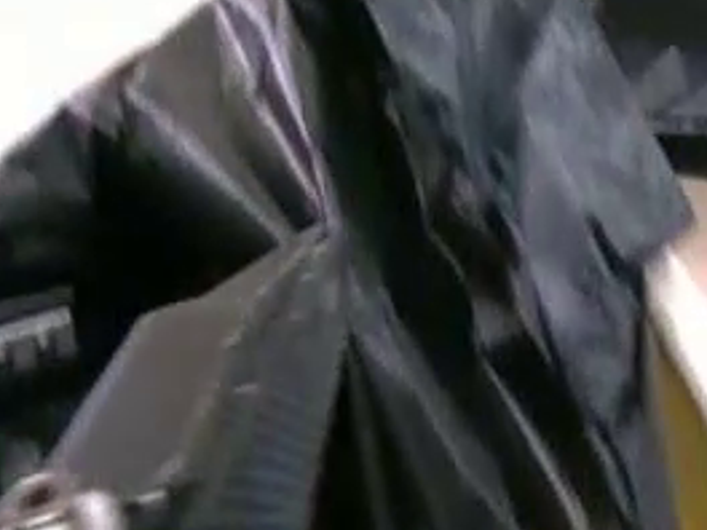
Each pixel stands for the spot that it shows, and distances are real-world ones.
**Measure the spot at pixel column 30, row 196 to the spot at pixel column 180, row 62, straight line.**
Around 4.7 cm.

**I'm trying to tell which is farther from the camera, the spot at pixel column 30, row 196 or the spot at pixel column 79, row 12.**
I'd go with the spot at pixel column 79, row 12.

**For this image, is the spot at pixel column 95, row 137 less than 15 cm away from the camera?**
no

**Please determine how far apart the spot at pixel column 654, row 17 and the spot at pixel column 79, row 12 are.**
About 38.5 cm, straight-line.

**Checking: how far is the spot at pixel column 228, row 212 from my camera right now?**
It's 20.7 cm away.

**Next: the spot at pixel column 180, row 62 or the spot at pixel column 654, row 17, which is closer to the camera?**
The closer one is the spot at pixel column 180, row 62.

